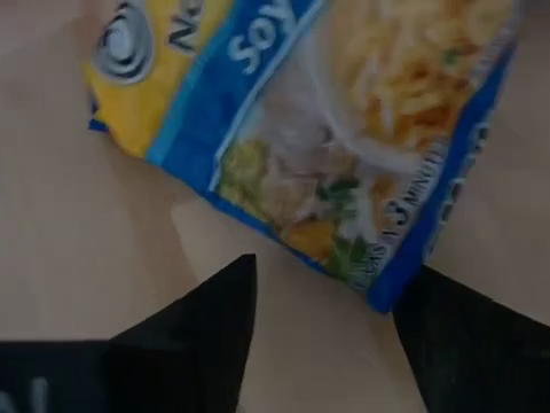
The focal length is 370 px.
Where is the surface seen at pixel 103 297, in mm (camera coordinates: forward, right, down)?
(127, -57, 31)

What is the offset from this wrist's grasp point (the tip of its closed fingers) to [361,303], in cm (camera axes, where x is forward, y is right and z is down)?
(0.5, 1.1, 1.0)

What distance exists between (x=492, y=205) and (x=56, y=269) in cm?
14.5

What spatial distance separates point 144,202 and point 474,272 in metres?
0.108

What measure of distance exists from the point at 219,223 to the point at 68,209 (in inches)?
2.16

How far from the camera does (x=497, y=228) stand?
0.108 meters

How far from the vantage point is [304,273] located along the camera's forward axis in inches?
4.60

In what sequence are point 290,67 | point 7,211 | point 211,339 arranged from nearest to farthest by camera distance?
1. point 211,339
2. point 290,67
3. point 7,211

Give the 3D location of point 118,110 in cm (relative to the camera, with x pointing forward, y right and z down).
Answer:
(11.3, -4.6, -2.8)

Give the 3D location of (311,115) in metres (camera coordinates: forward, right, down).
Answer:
(0.086, 0.008, -0.021)

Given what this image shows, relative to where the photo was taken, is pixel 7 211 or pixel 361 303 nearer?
pixel 361 303

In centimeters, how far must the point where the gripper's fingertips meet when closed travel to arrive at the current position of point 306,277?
1.0

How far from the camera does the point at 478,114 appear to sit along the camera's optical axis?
0.072 m

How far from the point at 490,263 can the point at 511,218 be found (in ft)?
0.049

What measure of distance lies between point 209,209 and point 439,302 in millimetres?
77

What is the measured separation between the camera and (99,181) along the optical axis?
13.2 cm

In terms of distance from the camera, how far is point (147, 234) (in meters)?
0.127

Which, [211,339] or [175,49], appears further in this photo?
[175,49]

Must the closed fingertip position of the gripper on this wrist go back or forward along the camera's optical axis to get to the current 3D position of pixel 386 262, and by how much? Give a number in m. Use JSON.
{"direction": "back", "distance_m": 0.024}

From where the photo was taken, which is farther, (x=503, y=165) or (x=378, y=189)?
(x=503, y=165)

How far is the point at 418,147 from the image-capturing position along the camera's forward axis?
0.077 m

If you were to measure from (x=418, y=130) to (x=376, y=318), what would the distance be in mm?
62

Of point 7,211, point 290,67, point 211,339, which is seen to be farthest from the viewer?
point 7,211

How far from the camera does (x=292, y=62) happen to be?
3.37 inches

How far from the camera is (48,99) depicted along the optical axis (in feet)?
0.453

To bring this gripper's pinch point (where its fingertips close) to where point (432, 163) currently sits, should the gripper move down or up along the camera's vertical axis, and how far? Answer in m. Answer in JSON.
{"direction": "up", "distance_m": 0.029}

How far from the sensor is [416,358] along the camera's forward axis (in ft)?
0.281
